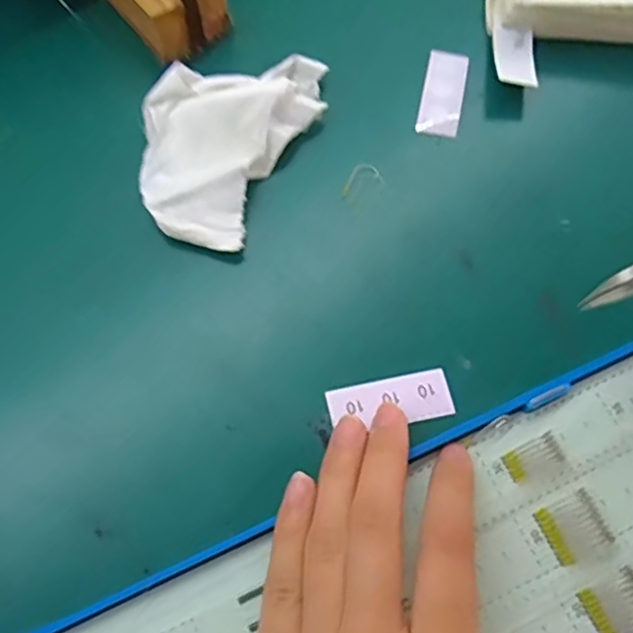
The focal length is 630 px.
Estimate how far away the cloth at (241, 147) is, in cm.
27.3
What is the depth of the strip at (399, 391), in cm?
24.0
